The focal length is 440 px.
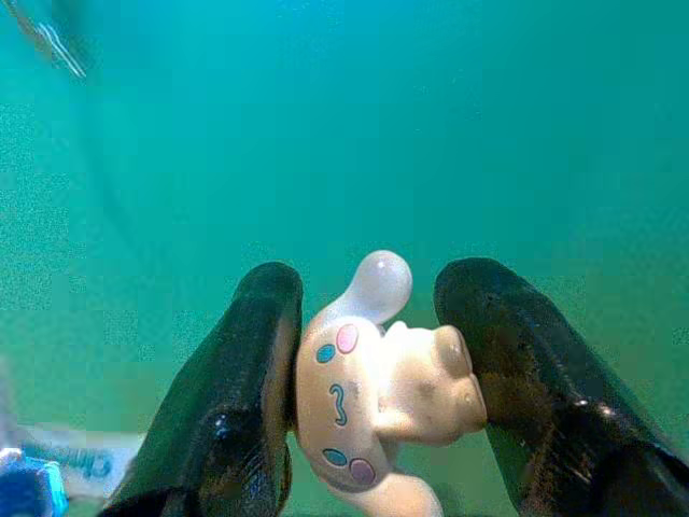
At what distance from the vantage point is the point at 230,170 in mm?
133

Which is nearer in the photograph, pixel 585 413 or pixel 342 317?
pixel 585 413

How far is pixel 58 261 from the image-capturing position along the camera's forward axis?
0.149 meters

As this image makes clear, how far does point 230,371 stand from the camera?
64 mm

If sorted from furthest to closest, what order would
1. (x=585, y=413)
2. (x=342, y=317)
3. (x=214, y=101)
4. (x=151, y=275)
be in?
(x=151, y=275) > (x=214, y=101) > (x=342, y=317) > (x=585, y=413)

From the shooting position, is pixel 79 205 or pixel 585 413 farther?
pixel 79 205

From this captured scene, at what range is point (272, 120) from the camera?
5.00 inches

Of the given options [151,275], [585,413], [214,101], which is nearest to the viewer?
[585,413]

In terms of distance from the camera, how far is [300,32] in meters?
0.119

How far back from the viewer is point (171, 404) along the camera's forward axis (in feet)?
0.207

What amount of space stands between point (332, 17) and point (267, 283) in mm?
76

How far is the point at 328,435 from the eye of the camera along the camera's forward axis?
0.257 feet

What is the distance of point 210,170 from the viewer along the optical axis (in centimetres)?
13.3

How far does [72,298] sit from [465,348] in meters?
0.139

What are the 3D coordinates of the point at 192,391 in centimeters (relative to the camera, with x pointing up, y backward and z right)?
(-2.0, -6.2, -2.2)

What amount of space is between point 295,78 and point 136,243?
75 mm

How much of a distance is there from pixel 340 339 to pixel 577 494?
4.2 centimetres

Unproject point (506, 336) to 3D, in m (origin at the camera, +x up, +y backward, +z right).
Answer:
(-0.013, -0.070, 0.026)

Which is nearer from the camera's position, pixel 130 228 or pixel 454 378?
pixel 454 378

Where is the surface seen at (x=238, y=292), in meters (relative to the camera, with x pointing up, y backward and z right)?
(-0.008, -0.087, -0.021)

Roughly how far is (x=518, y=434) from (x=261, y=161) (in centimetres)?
9.9

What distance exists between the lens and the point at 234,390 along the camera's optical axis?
2.41 inches
